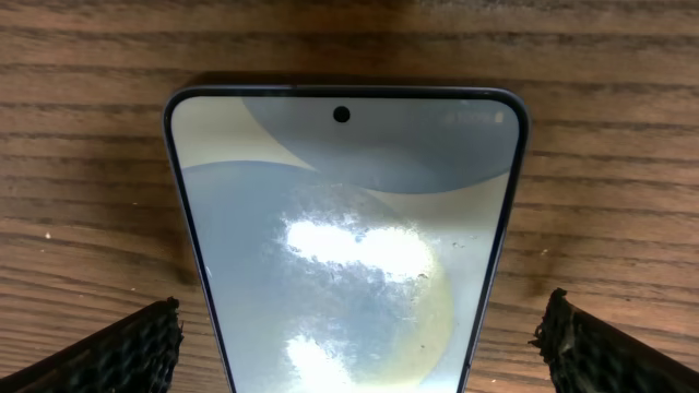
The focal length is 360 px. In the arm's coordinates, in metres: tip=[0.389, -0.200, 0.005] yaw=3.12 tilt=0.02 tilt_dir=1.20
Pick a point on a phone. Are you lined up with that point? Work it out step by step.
Phone: pixel (347, 180)
Spot straight below the gripper: (347, 308)
Gap right in the picture ≈ 0.000 m
Gap up in the picture ≈ 0.039 m
Picture right, in the arm's axes = (cos(yaw), sin(yaw)) = (cos(3.12), sin(3.12)) = (-1.000, 0.022)
Picture up, in the arm's axes = (-sin(yaw), cos(yaw)) = (-0.022, -1.000)
Move = gap right × picture right + gap up × picture up = 0.000 × (-1.000, 0.022) + 0.039 × (-0.022, -1.000) = (-0.001, -0.039) m
Goal = tip + move = (0.389, -0.200) + (-0.001, -0.039) = (0.388, -0.239) m
Distance to move = √((-0.001)² + (-0.039)²) = 0.039 m
Lined up (within 0.02 m)? 0.039 ≥ 0.02, so no
